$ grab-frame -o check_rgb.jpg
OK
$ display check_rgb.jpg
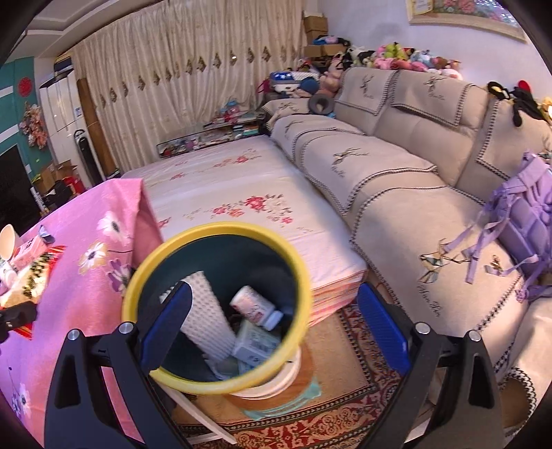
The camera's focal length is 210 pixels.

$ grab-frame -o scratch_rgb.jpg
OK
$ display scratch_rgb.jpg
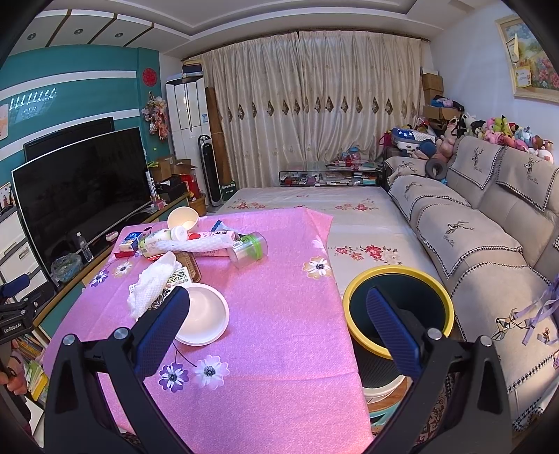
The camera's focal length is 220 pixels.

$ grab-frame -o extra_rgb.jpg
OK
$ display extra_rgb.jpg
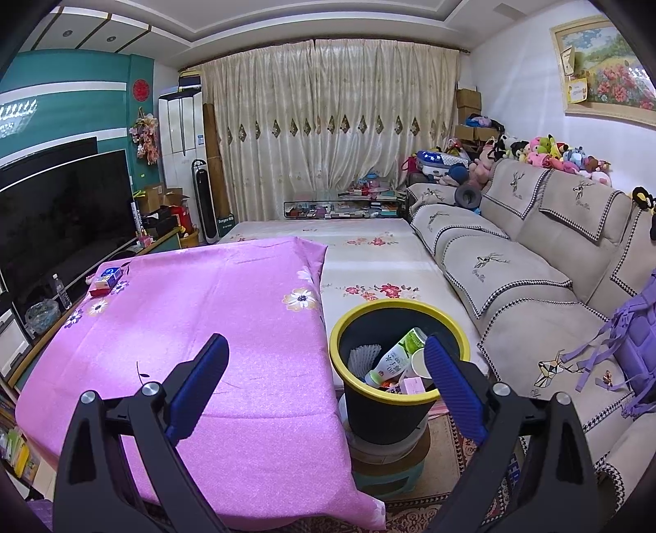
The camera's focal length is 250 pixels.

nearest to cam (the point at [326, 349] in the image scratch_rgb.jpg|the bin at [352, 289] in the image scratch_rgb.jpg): The point at [326, 349] in the image scratch_rgb.jpg
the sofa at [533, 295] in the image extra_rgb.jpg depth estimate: 30 inches
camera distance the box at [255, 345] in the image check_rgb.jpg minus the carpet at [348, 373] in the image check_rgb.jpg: -13 inches
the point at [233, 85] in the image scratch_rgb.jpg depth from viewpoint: 98 inches
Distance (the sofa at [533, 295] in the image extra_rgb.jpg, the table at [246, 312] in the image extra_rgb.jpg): 40 inches
